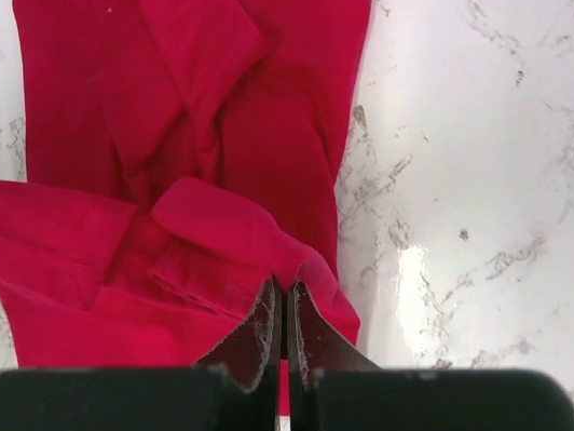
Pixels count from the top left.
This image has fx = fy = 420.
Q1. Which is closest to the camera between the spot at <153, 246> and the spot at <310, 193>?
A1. spot at <153, 246>

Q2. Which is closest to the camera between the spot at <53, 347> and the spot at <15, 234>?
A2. spot at <15, 234>

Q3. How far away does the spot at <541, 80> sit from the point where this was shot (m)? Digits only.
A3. 0.242

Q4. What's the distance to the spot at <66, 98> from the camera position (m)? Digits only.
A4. 0.276

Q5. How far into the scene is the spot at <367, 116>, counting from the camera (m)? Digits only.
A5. 0.257

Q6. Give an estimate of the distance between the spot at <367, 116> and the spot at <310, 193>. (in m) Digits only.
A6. 0.059

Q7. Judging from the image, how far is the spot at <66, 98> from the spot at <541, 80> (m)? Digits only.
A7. 0.292

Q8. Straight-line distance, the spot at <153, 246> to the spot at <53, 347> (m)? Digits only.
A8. 0.143

